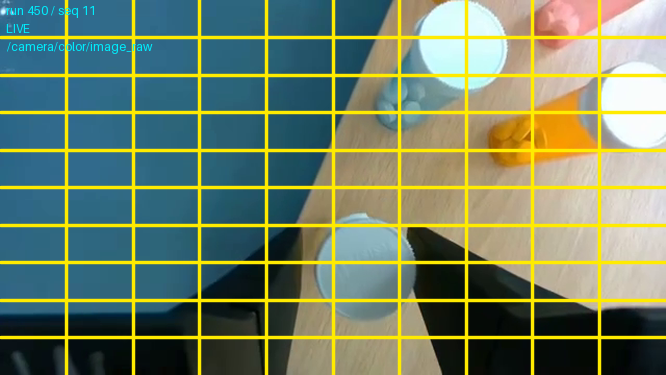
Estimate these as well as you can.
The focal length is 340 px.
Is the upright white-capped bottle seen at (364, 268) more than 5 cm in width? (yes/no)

no

